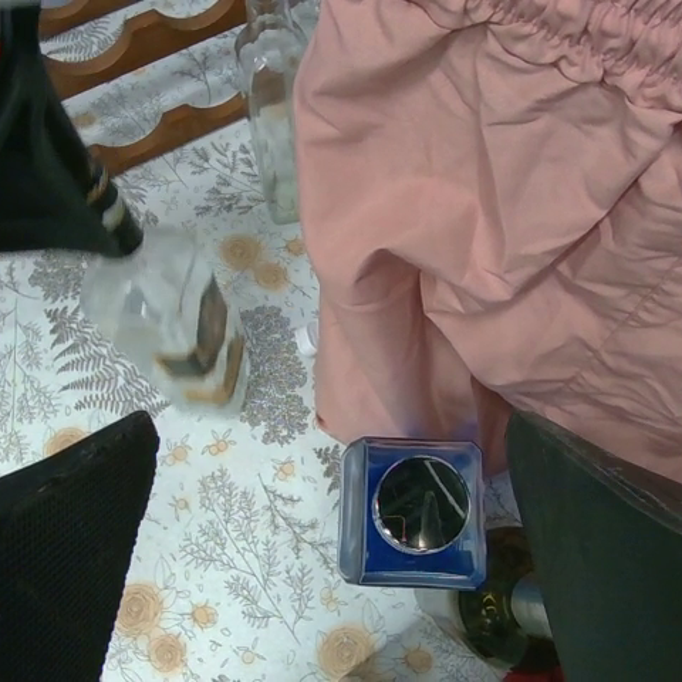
**Question:** how far forward must the claw go to be level with the bottle @ (270, 43)
I need it in cm. Leave out the unit.
**Answer:** 33.9

**Question:** how far sideways is the bottle @ (270, 43) from the tool tip
I need it in cm.
**Answer:** 4.4 left

